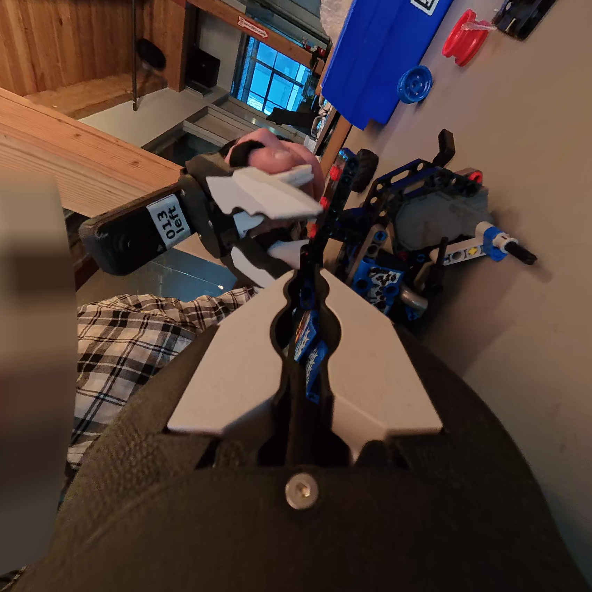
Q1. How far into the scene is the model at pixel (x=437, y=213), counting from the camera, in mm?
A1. roughly 136 mm

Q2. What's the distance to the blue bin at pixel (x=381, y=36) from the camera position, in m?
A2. roughly 0.338 m

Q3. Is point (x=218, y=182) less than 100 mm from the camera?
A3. no

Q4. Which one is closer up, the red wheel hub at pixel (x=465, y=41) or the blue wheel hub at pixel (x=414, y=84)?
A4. the red wheel hub

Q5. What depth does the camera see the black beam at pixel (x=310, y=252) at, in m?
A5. roughly 0.147 m

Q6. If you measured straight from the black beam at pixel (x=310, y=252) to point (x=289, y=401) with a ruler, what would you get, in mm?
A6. roughly 200 mm

